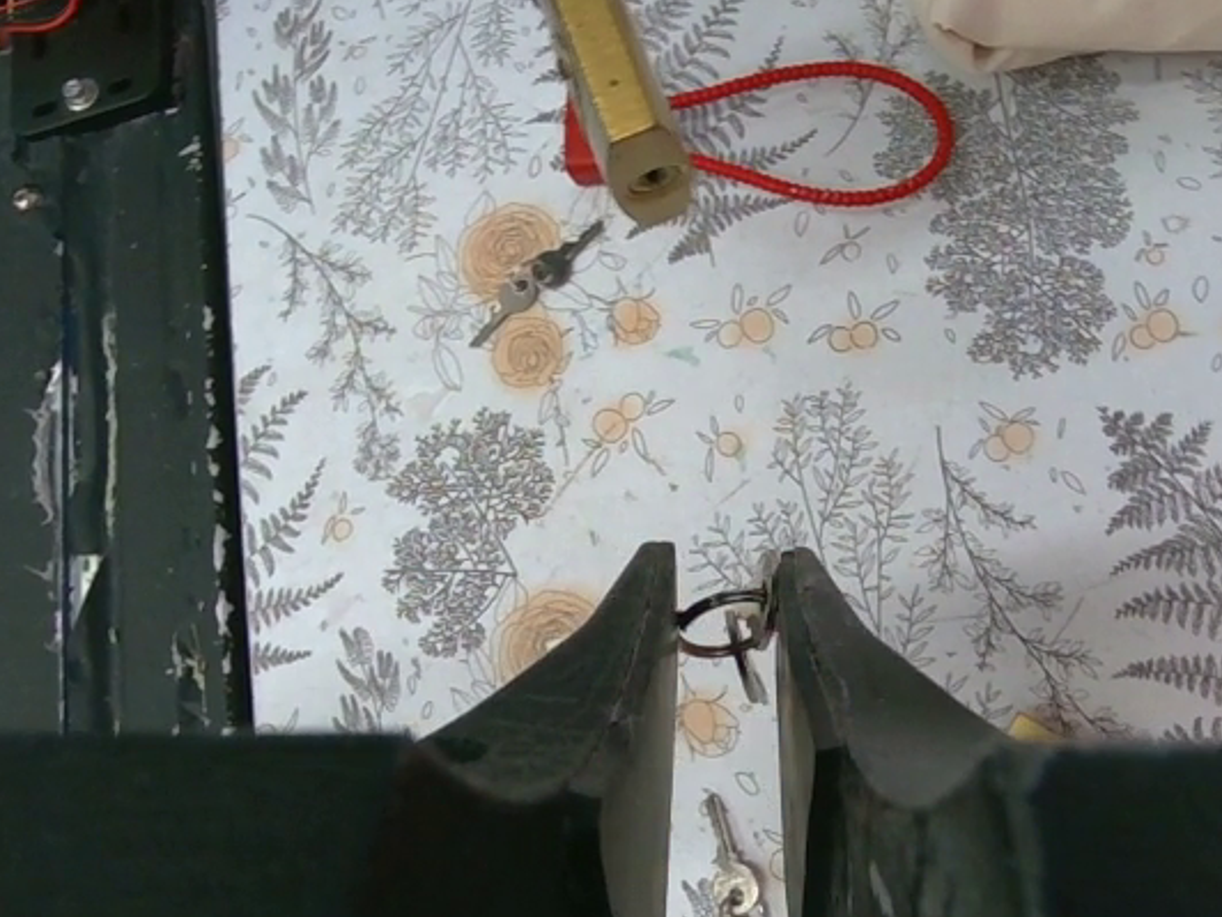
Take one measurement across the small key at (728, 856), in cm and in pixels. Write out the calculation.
Physical size ≈ 3.3 cm
Edge pixels: (717, 797), (740, 914)
Size in the image = √((740 − 717)² + (914 − 797)²) = 119 px
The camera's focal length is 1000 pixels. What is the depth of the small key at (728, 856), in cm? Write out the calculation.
Depth = focal length × physical size / size in the image = 1000 × 3.3 / 119 = 27.7 cm
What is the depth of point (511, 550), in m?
0.34
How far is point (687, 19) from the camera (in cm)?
38.3
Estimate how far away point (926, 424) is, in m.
0.32
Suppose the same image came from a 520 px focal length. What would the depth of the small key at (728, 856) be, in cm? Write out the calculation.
Depth = focal length × physical size / size in the image = 520 × 3.3 / 119 = 14.4 cm
